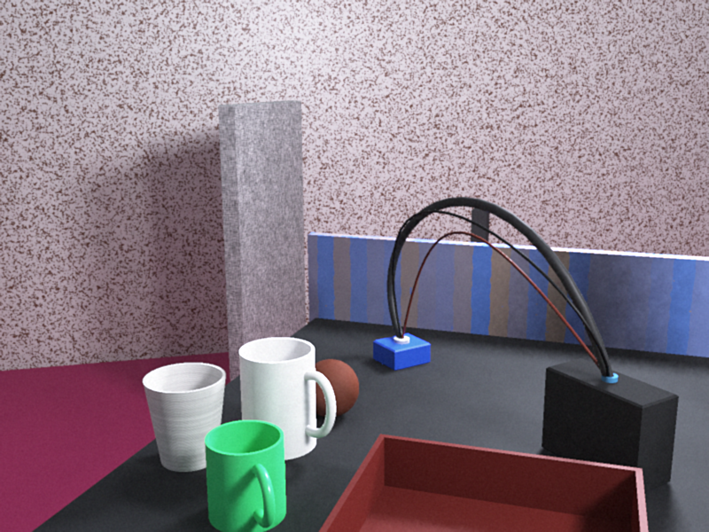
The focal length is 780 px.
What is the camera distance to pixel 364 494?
703mm

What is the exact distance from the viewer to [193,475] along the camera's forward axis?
2.622 ft

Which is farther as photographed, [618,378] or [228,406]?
[228,406]

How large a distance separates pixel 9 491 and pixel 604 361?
1.927 meters

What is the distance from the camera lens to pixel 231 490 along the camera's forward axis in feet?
2.249

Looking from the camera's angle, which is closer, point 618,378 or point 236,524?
point 236,524

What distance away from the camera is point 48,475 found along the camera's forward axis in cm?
225.8

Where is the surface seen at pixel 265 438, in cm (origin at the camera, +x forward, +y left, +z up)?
(74.3, 8.5, -16.4)

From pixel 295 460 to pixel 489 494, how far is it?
0.211 metres

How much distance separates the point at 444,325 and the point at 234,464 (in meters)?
0.631

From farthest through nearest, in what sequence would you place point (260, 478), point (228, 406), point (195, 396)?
1. point (228, 406)
2. point (195, 396)
3. point (260, 478)

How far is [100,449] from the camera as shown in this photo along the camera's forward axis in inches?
95.25

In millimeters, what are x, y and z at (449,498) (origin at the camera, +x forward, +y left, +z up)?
(747, -91, -223)

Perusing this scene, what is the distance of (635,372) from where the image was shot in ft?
3.518

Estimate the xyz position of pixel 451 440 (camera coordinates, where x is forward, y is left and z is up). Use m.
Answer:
(0.875, -0.109, -0.196)

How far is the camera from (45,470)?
2.289m

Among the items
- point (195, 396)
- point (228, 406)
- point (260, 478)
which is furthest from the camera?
point (228, 406)

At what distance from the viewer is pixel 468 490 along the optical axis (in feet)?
2.446

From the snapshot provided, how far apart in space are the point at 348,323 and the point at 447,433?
0.432 m

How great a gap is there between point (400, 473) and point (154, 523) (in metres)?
0.235

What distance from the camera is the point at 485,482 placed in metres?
0.739

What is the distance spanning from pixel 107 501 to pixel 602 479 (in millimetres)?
465

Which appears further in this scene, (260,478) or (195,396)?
(195,396)
